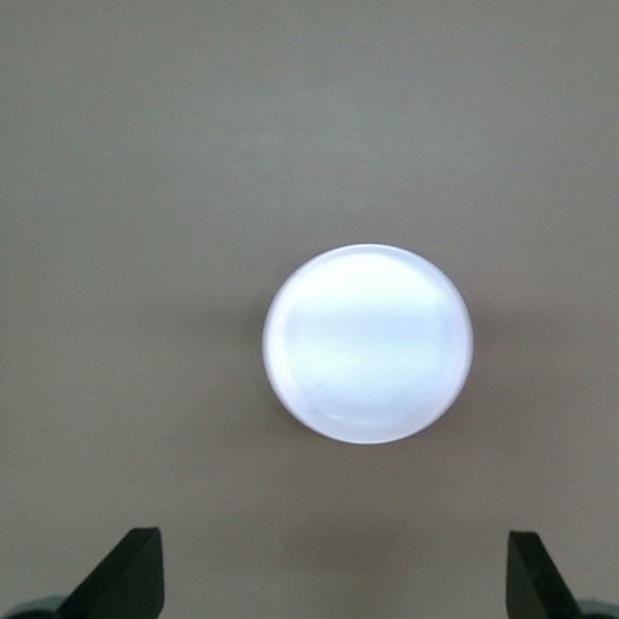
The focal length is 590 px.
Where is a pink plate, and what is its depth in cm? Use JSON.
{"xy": [369, 346], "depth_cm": 53.9}
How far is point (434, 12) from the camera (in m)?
0.50
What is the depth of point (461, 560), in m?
0.59
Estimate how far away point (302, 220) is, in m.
0.52
